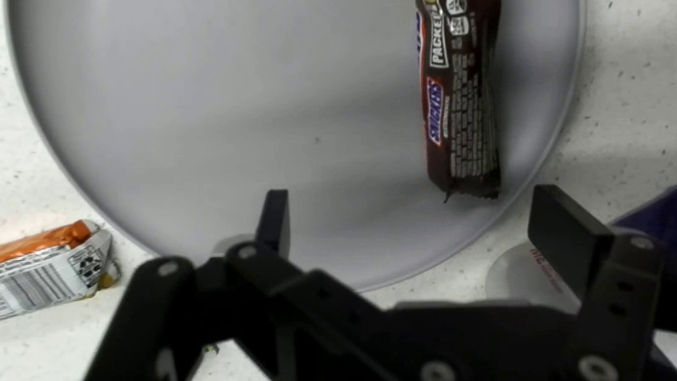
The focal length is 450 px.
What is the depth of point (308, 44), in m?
0.22
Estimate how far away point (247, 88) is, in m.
0.23
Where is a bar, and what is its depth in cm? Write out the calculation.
Location: (457, 73)
Opposite edges: (419, 71), (489, 66)
Size in pixels = √((489 - 419)² + (71 - 66)²) = 70 px
Physical size ≈ 2.9 cm
Distance from the camera = focal length · physical size / size in pixels = 450 · 2.9 / 70 = 18.6 cm
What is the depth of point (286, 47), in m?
0.22
